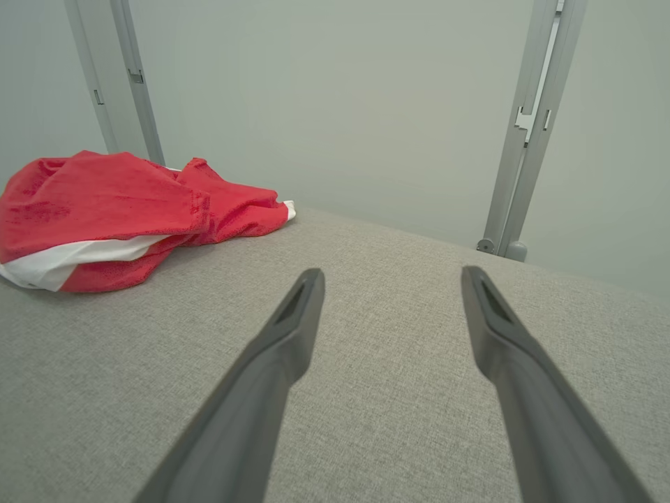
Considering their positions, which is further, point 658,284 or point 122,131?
point 122,131

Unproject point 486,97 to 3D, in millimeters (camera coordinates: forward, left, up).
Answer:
(590, -275, 281)

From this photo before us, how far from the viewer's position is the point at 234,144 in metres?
0.946

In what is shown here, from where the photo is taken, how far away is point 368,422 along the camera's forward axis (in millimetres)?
209

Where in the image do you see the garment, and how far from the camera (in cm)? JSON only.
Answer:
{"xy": [107, 216], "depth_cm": 34.6}

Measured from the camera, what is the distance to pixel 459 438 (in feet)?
0.642

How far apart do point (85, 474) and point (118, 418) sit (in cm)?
3.2

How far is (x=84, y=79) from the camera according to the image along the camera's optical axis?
2.918ft

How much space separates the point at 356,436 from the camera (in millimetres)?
202

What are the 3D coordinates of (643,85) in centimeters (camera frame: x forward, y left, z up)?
(47.0, -48.4, 26.3)

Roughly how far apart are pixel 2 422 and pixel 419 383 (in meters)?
0.269

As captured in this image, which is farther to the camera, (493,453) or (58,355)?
(58,355)

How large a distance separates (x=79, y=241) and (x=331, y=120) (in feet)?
1.901

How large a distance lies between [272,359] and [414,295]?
25.2 centimetres

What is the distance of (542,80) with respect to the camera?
1.771 feet

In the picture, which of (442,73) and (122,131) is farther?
(122,131)

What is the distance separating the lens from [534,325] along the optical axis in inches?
10.89

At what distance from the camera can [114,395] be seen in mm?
240
